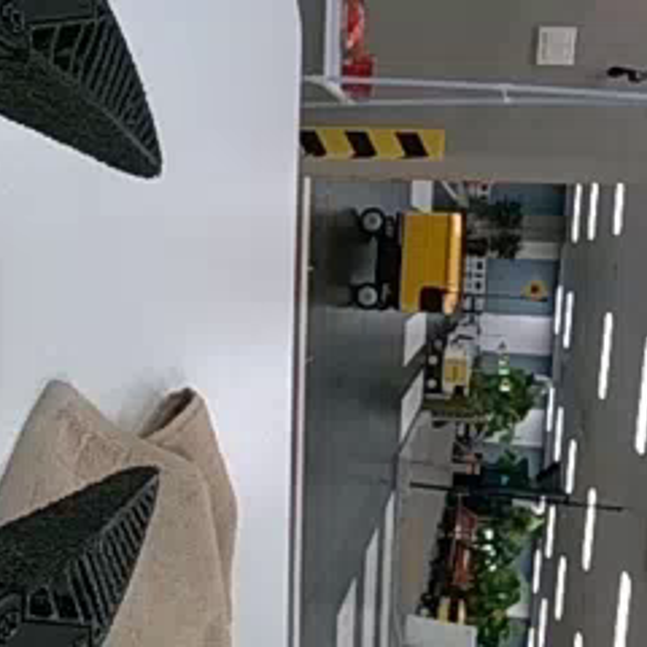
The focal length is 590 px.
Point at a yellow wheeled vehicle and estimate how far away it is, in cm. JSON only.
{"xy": [416, 287], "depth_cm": 418.2}
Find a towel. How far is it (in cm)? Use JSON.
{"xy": [74, 448], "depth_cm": 29.5}
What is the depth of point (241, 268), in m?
0.51
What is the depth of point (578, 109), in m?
1.98
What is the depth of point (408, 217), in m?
4.19
